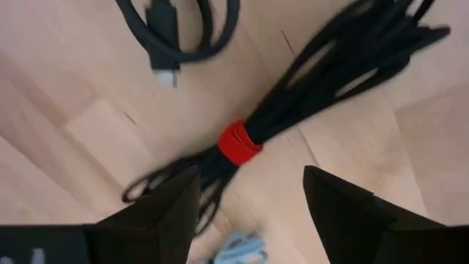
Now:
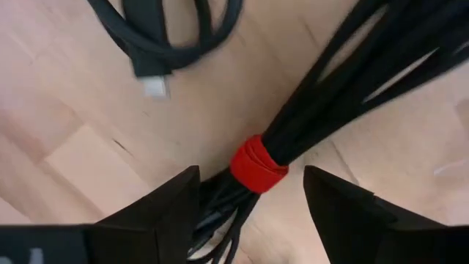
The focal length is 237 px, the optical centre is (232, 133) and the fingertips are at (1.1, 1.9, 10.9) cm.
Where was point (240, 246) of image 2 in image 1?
[222, 208]
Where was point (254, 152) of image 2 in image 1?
[238, 134]
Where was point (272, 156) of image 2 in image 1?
[250, 138]
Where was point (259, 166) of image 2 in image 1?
[241, 144]
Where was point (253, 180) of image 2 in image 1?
[236, 155]
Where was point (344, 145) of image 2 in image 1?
[308, 132]
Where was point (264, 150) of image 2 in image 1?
[245, 133]
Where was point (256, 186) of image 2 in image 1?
[237, 160]
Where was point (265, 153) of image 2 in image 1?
[246, 135]
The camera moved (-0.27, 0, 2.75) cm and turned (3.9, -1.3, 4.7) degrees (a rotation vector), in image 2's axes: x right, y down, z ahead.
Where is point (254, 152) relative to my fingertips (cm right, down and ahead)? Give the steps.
Match in image 1: (238, 134)
Lens distortion: small
Without the rotation = (238, 134) rotated by (-3.9, 1.3, -4.7) degrees = (244, 149)
Shift in x = 244 - 254 = -10 px
Pixels from centre = 244 - 232 = 12 px
Depth = (focal length * move right - pixels from centre * move ahead) / shift = (237 * (-0.27) - 12 * 2.75) / (-10) = (-63.99 - 33) / (-10) = -96.99 / (-10) = 9.7 cm
Right of the camera = (x - centre x) * depth / focal length = (254 - 232) * 9.7 / 237 = 0.9 cm
Down from the camera = (y - centre y) * depth / focal length = (152 - 133) * 9.7 / 237 = 0.8 cm
Offset = (right, down, depth) - fingertips = (0.9, 0.8, 9.7) - (1.1, 1.9, 10.9) = (-0.2, -1.1, -1.2) cm
Between the fingers? maybe
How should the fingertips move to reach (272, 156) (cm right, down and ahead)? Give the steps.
Match in image 1: (250, 138)
Lens distortion: small
Without the rotation = (250, 138) rotated by (-3.9, 1.3, -4.7) degrees = (257, 152)
Shift in x = 257 - 272 = -15 px
Pixels from centre = 257 - 232 = 25 px
Depth = (focal length * move right - pixels from centre * move ahead) / shift = (237 * (-0.27) - 25 * 2.75) / (-15) = (-63.99 - 68.75) / (-15) = -132.74 / (-15) = 8.8 cm
Right of the camera = (x - centre x) * depth / focal length = (272 - 232) * 8.8 / 237 = 1.5 cm
Down from the camera = (y - centre y) * depth / focal length = (156 - 133) * 8.8 / 237 = 0.9 cm
Offset = (right, down, depth) - fingertips = (1.5, 0.9, 8.8) - (1.1, 1.9, 10.9) = (0.4, -1.0, -2.1) cm
Between the fingers? maybe
